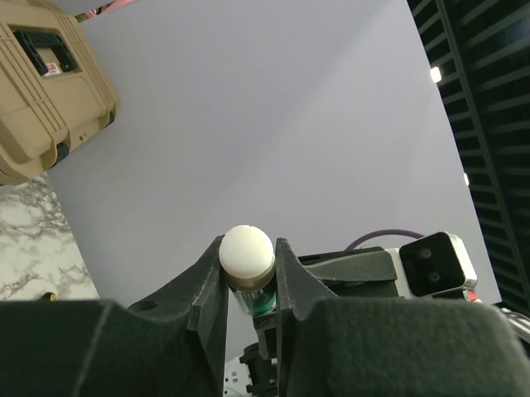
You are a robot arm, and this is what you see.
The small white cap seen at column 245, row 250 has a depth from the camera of 12 centimetres.
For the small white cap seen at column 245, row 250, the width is 2 centimetres.
